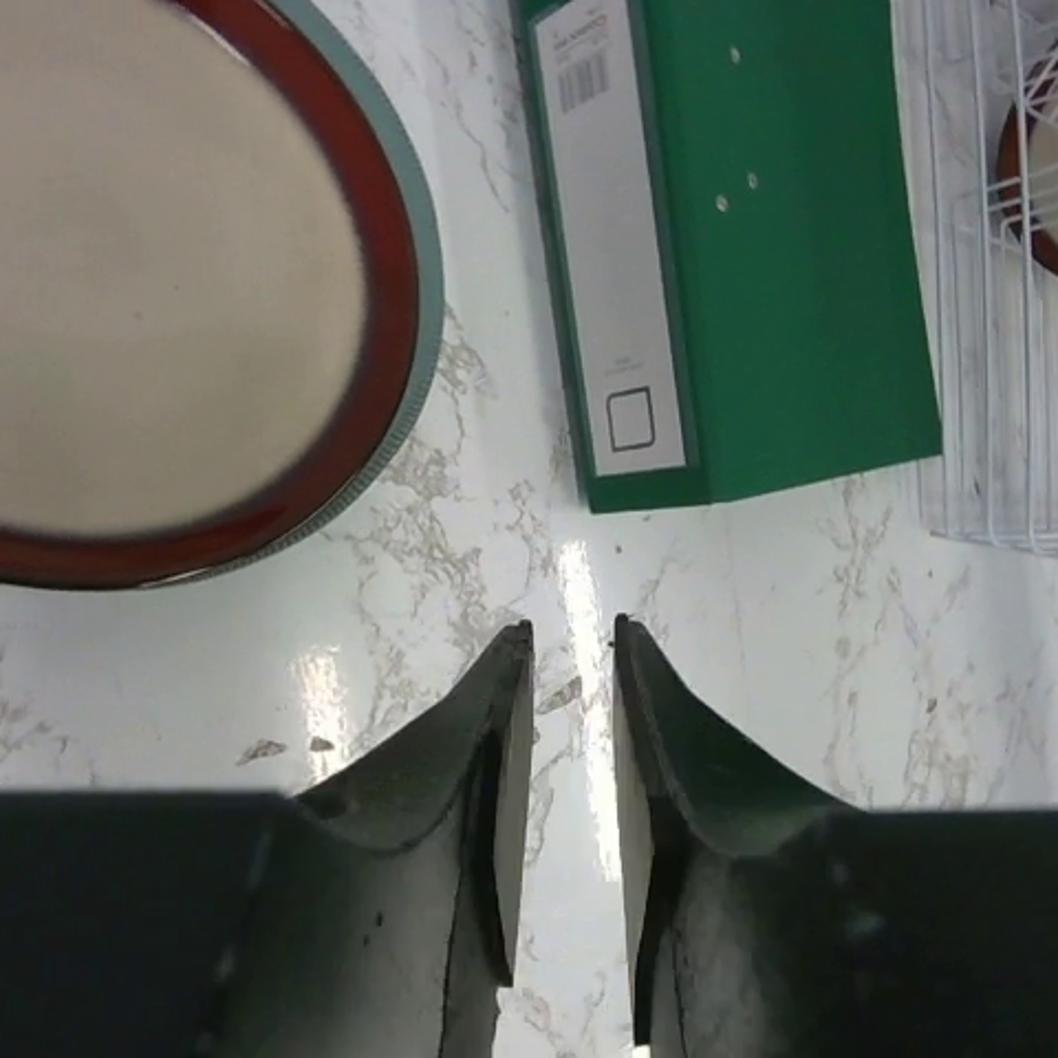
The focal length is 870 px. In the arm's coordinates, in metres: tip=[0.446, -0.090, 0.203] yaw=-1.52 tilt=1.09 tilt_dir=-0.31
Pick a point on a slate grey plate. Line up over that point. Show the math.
Slate grey plate: at (428, 287)
Spot straight below the gripper: (271, 631)
Gap right in the image: about 0.043 m
Gap up in the image: about 0.125 m
Image right, in the arm's axes = (cos(yaw), sin(yaw)) = (cos(-1.52), sin(-1.52)) = (0.051, -0.999)
Image up, in the arm's axes = (-sin(yaw), cos(yaw)) = (0.999, 0.051)
Move = gap right * image right + gap up * image up = 0.043 * (0.051, -0.999) + 0.125 * (0.999, 0.051) = (0.127, -0.037) m
Goal = tip + move = (0.446, -0.090) + (0.127, -0.037) = (0.573, -0.127) m
Length of the move = sqrt(0.127^2 + (-0.037)^2) = 0.132 m
Lined up before moving (within 0.02 m)? 0.132 >= 0.02, so no
